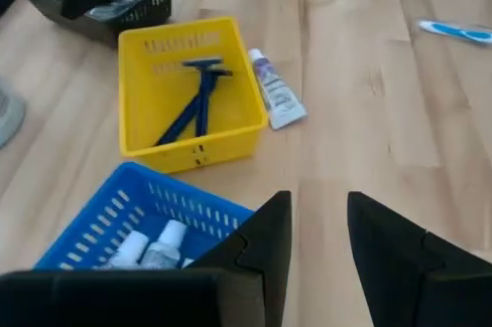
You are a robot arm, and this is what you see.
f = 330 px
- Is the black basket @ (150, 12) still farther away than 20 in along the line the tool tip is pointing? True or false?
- False
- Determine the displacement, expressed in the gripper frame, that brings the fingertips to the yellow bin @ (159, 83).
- Left: 6.0 in / up: 0.2 in / forward: 10.1 in
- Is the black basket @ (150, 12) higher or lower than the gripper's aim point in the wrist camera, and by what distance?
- Up: 3.1 in
